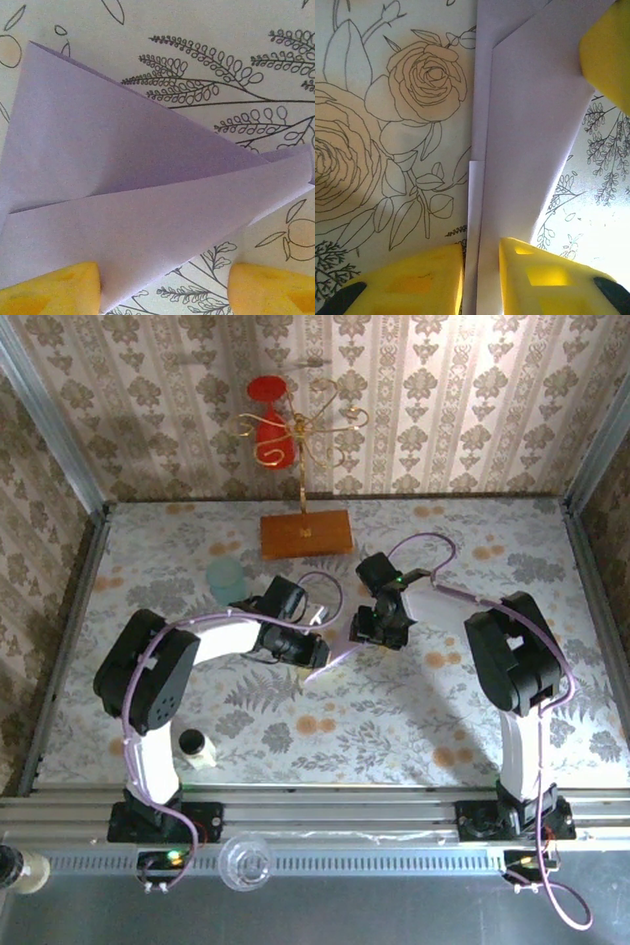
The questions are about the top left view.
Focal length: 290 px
**Question:** How far laterally do the gripper fingers have to travel to be aligned with the paper at (134, 178)?
**Answer:** 0.4 inches to the left

**Question:** In the wrist cam view, is the paper at (134, 178) up or down from where the gripper points, and by how much?
**Answer:** 1.3 inches up

